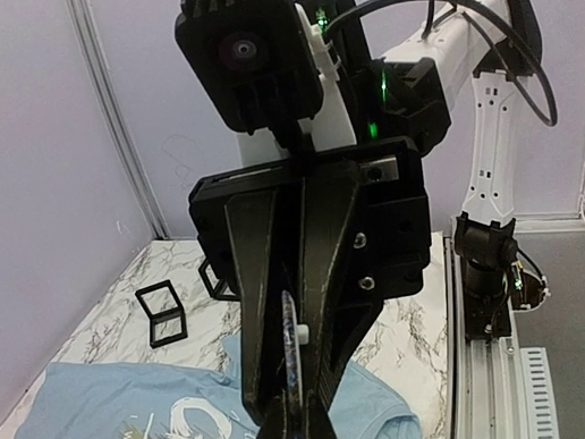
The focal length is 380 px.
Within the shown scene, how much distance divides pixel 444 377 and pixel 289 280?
1.327 feet

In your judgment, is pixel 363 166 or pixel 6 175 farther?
pixel 6 175

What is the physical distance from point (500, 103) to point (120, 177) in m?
0.826

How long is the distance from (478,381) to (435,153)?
41.4cm

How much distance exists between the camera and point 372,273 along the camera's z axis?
0.492 ft

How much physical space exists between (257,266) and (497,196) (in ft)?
1.369

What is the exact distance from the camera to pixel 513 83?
14.67 inches

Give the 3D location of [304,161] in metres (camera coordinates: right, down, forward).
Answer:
(0.005, -0.024, 0.159)

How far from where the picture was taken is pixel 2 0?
1.702ft

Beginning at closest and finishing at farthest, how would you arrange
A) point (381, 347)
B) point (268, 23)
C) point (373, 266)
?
point (268, 23) → point (373, 266) → point (381, 347)

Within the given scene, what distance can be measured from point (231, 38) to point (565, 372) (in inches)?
21.00

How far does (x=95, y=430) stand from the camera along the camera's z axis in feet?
1.531

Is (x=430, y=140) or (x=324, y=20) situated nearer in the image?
(x=324, y=20)

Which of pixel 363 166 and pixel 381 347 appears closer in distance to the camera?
pixel 363 166

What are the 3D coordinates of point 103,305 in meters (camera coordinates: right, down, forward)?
(-0.408, 0.187, 0.745)

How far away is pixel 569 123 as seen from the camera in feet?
1.794

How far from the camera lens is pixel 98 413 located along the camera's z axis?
1.626ft

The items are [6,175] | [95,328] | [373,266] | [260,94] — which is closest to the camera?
[260,94]

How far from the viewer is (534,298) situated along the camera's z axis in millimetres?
502

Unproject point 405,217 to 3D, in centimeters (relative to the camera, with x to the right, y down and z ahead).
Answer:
(4.6, -0.1, 15.0)

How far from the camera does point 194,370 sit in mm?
548

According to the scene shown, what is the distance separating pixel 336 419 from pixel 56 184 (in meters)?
0.685

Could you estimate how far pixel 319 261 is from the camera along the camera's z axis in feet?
0.400
